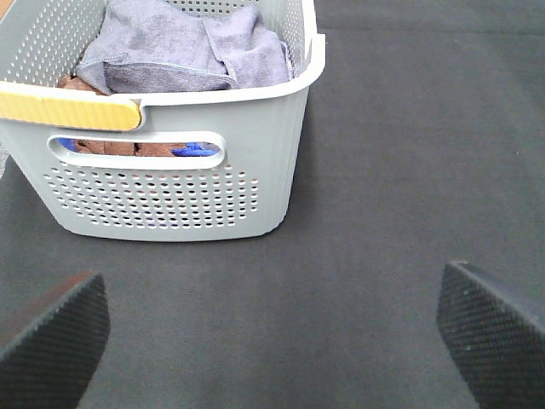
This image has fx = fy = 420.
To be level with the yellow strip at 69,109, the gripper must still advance 16 centimeters.
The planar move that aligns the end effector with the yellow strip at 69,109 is 12 centimeters to the left and 2 centimeters up.
